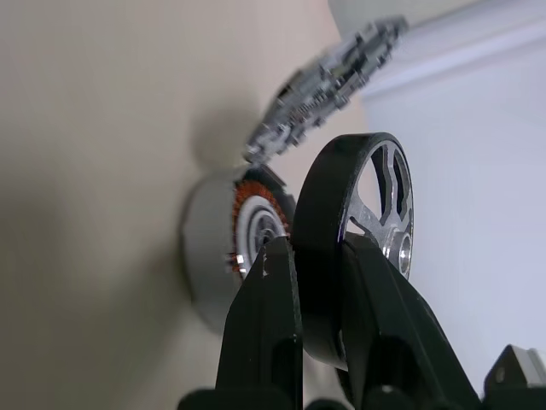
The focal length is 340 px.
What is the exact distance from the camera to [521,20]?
0.811 metres

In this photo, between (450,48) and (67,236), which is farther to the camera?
(450,48)

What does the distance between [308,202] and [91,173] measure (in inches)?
2.90

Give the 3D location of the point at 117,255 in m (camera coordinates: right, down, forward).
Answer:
(-0.054, 0.017, 0.116)

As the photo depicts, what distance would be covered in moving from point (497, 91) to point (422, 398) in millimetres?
976

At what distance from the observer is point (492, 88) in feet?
2.694

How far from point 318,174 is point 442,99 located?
2.993 ft

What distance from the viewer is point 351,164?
0.095 m

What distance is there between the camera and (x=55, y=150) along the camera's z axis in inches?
4.02

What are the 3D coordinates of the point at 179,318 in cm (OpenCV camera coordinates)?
(-3.8, 4.5, 13.6)

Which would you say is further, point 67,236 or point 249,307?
point 67,236

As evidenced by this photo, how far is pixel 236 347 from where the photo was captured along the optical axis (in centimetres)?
6.2

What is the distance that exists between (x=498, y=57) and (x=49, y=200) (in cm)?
103.2

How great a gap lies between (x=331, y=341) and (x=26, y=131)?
0.103 m

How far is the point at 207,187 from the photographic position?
0.510ft

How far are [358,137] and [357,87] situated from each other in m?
0.056

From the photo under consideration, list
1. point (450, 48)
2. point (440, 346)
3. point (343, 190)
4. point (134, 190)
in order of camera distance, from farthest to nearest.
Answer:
point (450, 48)
point (134, 190)
point (343, 190)
point (440, 346)

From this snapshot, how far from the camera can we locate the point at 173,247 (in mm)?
140

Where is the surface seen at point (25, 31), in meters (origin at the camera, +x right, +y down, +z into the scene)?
(-0.075, -0.053, 0.099)

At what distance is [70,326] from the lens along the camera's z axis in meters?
0.098

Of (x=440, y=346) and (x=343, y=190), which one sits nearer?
(x=440, y=346)

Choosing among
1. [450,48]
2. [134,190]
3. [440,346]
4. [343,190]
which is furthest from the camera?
[450,48]

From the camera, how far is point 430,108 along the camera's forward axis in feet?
2.846
